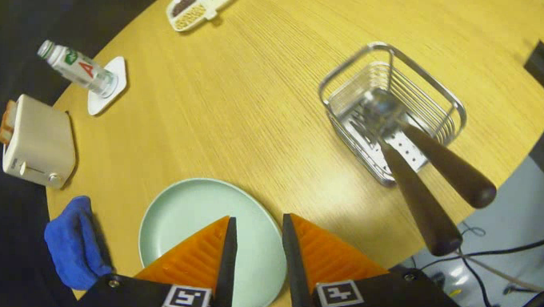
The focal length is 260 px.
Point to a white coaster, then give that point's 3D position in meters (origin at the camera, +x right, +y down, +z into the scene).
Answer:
(103, 103), at (-0.343, -0.105, 0.448)

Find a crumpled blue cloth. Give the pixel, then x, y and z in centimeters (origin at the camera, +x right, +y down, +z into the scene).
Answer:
(74,244), at (-28.1, 16.8, 28.3)

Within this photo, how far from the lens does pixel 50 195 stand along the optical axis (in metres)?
0.461

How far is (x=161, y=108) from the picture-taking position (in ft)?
1.246

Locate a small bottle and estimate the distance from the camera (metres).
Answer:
(76, 67), 0.361 metres

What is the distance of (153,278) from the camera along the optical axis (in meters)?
0.084

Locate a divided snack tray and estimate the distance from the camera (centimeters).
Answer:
(202, 2), 43.0 centimeters

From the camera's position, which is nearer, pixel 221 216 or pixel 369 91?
pixel 369 91

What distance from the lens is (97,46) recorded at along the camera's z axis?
56.9 centimetres

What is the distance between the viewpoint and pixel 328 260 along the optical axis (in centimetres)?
10.4

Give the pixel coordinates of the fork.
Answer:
(412, 179)

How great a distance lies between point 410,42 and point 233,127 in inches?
9.59

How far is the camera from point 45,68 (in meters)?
0.505

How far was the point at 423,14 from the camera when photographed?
251 mm

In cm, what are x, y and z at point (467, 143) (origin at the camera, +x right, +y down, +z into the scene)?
(18.1, -0.2, 19.4)

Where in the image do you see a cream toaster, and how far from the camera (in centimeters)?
(38, 143), 35.0 centimeters

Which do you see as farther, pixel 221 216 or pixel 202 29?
pixel 202 29

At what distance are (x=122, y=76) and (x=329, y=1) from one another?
0.424 metres

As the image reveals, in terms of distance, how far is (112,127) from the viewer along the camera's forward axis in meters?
0.422

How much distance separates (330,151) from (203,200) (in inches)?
5.82

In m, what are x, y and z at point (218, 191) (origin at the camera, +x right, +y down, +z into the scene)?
(-0.056, 0.047, 0.272)

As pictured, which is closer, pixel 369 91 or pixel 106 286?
pixel 106 286

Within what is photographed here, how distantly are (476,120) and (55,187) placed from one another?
753mm
